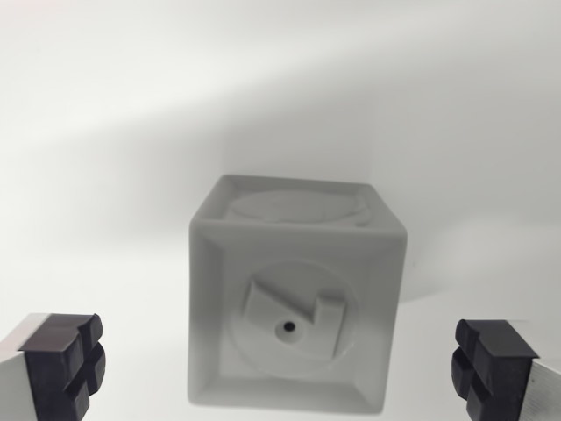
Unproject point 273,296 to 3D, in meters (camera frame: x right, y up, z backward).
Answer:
(-0.004, -0.022, -0.117)

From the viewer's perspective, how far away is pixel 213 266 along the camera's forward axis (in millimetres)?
112

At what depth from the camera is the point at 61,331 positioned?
0.096 metres

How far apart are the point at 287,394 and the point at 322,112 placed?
0.293ft

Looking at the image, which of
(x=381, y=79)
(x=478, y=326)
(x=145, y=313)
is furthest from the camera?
(x=145, y=313)

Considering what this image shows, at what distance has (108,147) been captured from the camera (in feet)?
0.509

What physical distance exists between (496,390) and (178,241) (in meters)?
0.115

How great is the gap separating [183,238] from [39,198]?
53 mm

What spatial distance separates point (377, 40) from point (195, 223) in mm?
85

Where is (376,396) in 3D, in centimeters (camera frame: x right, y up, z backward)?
(2.4, -5.0, -12.2)

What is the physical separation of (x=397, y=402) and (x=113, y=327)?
120 mm

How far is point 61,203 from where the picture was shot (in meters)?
0.162

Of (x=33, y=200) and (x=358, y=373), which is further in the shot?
(x=33, y=200)

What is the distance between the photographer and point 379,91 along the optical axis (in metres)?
0.149

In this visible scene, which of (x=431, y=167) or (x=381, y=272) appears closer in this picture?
(x=381, y=272)

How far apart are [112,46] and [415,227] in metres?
0.121

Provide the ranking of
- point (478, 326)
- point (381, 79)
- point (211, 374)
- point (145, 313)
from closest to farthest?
point (478, 326) < point (211, 374) < point (381, 79) < point (145, 313)

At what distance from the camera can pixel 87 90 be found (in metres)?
0.149

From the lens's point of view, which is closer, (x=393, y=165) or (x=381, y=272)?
(x=381, y=272)

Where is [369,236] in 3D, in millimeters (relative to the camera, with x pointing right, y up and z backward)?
(21, -6, -113)

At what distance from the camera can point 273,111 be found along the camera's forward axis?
151mm

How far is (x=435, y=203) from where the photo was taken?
160 millimetres

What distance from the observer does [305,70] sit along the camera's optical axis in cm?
14.7
